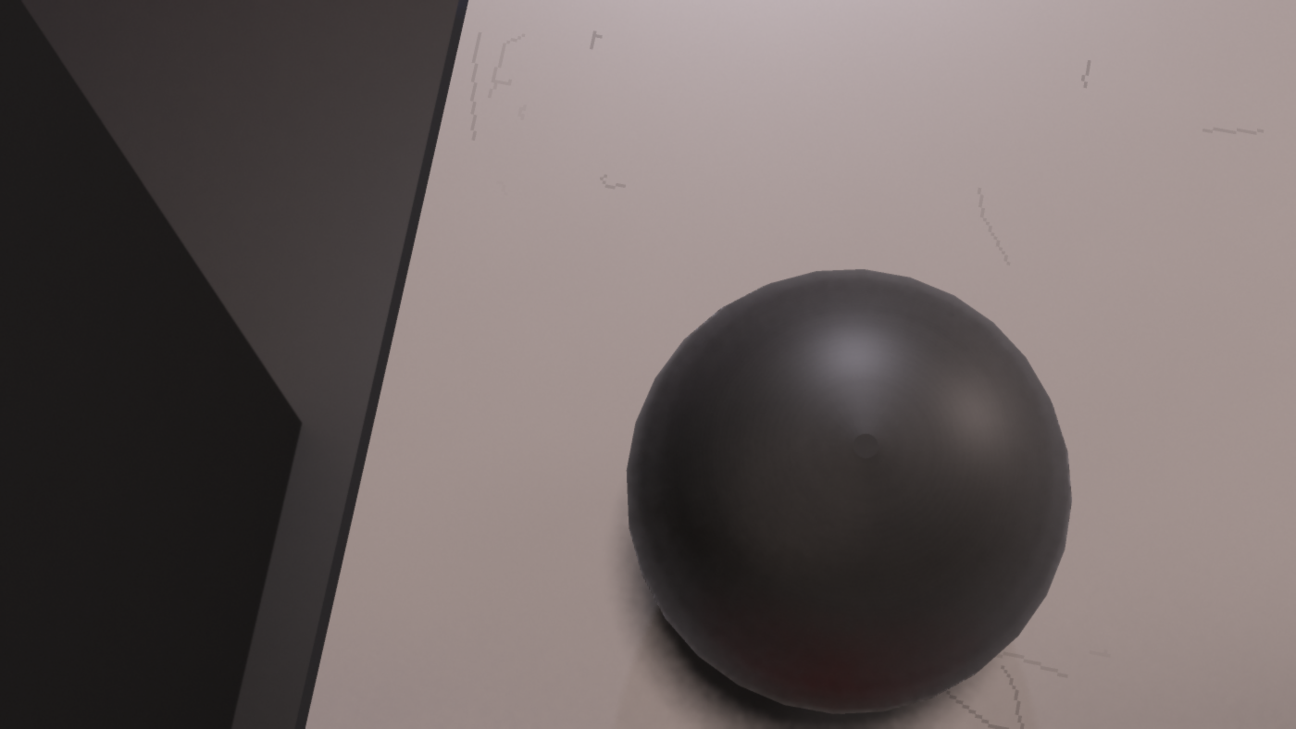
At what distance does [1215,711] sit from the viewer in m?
0.394

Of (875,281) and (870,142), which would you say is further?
(870,142)

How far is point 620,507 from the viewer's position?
0.402 metres

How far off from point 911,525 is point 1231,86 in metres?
0.126

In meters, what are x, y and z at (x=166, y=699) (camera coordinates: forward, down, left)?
(1.148, 0.158, 0.226)

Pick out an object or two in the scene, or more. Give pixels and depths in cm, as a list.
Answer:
- ball (848, 491): 33.5 cm

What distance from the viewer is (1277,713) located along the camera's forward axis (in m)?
0.394

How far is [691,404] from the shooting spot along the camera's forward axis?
34.9cm

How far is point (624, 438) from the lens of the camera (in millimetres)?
405

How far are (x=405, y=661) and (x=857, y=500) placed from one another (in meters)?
0.096

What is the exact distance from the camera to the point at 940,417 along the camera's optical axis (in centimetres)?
33.9

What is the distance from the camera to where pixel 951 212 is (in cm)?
41.4

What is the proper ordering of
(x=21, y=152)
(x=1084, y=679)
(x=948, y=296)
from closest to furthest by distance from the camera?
(x=948, y=296) < (x=1084, y=679) < (x=21, y=152)

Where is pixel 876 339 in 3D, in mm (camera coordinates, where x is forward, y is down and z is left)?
(344, -3, -32)

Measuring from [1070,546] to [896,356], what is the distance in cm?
7.4

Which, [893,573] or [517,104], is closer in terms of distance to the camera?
[893,573]

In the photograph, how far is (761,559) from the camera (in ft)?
1.114

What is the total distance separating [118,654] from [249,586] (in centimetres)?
26.3
